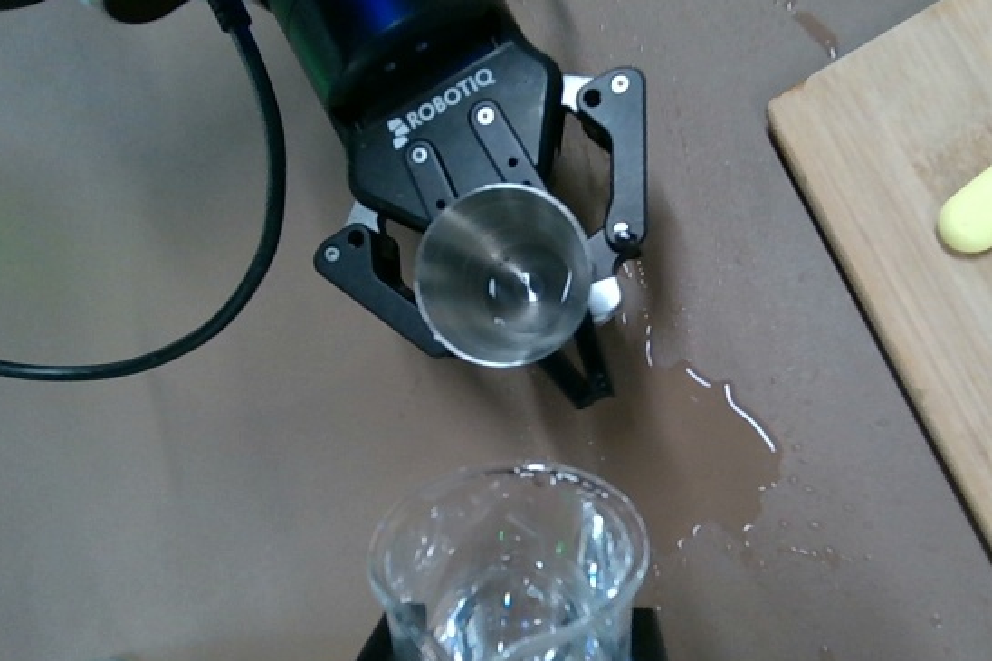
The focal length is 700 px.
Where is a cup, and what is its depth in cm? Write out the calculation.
Pixel: (507, 569)
Edges: (393, 642), (629, 642)
Span in the image = 629 - 393 = 236 px
Physical span ~ 4.6 cm
Distance = focal length * physical span / span in the image = 700 * 4.6 / 236 = 13.6 cm
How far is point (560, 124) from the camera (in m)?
0.212
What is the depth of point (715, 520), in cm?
28.2
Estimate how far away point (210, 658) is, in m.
0.367
